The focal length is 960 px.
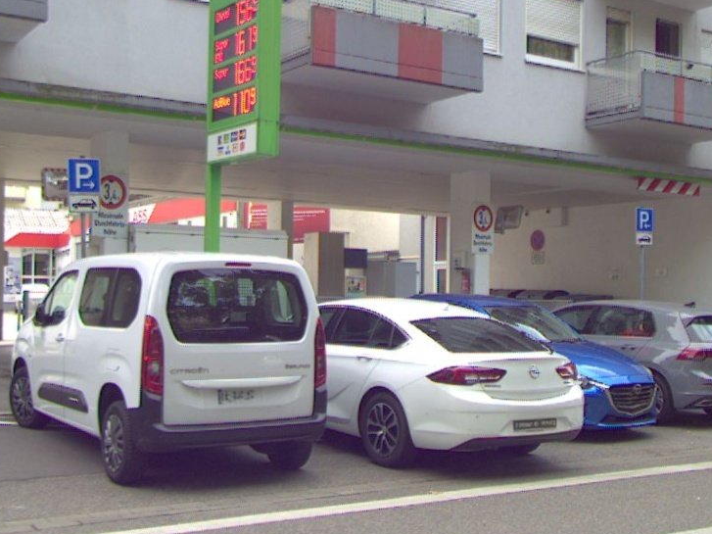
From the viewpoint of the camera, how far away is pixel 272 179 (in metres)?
23.7

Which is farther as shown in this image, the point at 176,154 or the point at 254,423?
the point at 176,154

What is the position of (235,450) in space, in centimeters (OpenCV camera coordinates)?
(-106, 154, 836)

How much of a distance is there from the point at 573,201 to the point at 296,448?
20284mm

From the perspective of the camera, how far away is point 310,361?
806cm

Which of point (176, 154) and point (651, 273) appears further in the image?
point (651, 273)

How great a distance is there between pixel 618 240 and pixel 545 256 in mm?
2586

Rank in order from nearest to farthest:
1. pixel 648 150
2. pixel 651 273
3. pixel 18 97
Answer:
pixel 18 97 → pixel 648 150 → pixel 651 273

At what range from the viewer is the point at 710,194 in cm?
2370

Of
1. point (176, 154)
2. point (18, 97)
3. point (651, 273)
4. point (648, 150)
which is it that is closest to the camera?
point (18, 97)

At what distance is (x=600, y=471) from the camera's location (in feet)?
27.3

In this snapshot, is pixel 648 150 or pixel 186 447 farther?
pixel 648 150

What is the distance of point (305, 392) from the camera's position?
320 inches

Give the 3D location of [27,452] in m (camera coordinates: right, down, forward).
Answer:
(-2.92, 1.58, 8.34)

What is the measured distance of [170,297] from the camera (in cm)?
747

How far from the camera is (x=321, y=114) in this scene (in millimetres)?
15792

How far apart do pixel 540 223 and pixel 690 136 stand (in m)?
6.66

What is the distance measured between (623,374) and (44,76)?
8441mm

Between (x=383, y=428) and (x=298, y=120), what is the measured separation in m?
8.04

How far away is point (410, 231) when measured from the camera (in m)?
33.4

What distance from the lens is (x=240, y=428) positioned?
300 inches

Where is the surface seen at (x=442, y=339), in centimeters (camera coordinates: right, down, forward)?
(76, 63, 868)

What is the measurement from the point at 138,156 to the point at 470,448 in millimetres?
12115
